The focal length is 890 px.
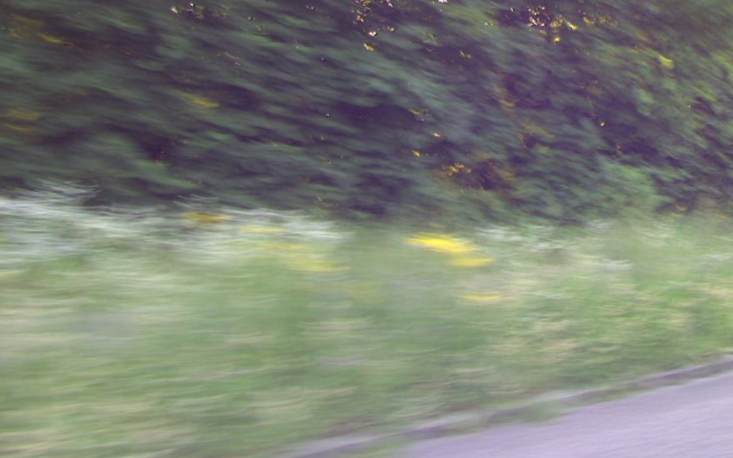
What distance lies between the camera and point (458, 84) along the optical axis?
11.8 metres

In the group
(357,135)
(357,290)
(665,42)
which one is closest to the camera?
(357,290)

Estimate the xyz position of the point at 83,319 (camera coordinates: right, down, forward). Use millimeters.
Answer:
(-1554, 481, 5303)

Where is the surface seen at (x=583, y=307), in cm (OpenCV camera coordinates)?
(158, 55, 636)

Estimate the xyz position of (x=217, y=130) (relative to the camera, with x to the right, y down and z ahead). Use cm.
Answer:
(-161, -106, 1016)

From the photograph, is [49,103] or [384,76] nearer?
[49,103]

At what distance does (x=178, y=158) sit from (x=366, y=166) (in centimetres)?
239

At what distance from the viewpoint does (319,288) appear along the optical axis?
5727mm

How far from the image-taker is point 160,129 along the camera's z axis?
10.4m

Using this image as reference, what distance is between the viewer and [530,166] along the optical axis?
13.6 metres

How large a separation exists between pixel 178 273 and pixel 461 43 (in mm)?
7948

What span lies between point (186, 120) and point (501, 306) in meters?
5.29

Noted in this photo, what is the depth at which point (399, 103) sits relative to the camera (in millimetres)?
11364

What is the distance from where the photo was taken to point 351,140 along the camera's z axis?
446 inches

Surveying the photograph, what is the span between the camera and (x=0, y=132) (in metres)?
9.73

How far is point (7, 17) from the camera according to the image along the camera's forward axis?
385 inches

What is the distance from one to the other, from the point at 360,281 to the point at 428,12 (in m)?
6.60

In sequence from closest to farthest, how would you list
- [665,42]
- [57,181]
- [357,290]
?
[357,290] → [57,181] → [665,42]

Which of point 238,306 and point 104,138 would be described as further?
point 104,138

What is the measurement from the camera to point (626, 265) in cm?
730

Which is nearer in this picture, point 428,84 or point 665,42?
point 428,84

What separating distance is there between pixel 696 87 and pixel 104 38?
823cm

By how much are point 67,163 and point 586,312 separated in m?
5.95
